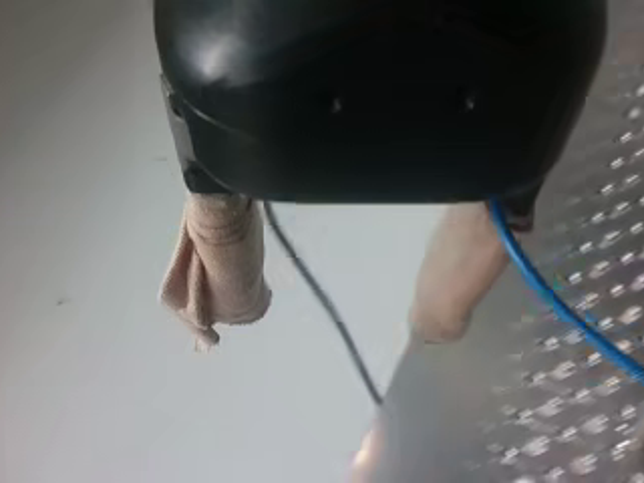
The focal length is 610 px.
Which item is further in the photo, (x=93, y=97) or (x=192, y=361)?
(x=93, y=97)

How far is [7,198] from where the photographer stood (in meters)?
1.495

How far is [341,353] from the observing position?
1.077m

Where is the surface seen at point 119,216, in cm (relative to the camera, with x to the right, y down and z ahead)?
(-45.6, -5.7, 137.5)

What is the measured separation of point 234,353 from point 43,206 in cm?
66.4

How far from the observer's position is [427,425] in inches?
11.58

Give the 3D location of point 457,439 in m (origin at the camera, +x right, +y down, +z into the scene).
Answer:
(0.064, 0.094, 0.288)

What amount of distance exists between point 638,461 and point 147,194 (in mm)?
1264

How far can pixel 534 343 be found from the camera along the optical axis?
30.5 centimetres

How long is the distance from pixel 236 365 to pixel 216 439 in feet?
0.445

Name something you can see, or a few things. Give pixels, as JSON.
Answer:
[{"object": "cable", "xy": [582, 323]}]

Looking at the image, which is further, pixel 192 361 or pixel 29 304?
pixel 29 304

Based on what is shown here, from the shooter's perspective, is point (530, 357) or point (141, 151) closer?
point (530, 357)

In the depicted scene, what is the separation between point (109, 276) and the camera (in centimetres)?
128.7

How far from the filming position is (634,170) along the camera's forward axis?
1.136 ft

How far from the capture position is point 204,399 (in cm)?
109.0

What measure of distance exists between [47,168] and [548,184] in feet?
4.696

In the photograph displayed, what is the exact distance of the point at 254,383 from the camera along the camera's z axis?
3.566ft
